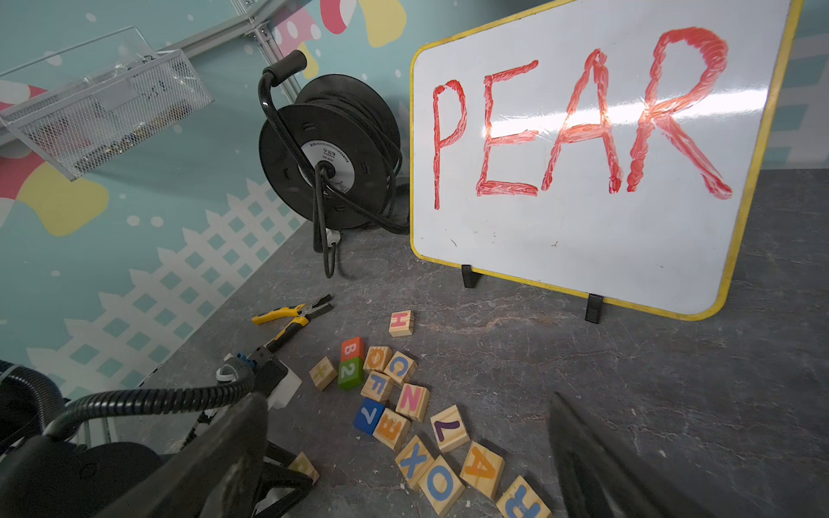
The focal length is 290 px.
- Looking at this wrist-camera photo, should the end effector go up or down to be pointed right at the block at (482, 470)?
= down
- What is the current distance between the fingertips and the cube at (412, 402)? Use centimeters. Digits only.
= 24.9
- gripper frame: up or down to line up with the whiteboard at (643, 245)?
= down
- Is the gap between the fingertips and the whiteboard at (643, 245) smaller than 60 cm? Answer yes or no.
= yes
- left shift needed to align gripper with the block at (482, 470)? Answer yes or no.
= no
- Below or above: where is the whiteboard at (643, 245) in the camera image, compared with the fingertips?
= above
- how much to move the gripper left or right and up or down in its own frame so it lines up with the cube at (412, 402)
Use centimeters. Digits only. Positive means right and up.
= 0.4, -19.5
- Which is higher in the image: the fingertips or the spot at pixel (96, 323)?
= the spot at pixel (96, 323)
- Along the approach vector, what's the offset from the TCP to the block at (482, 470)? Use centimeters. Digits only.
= 8.5
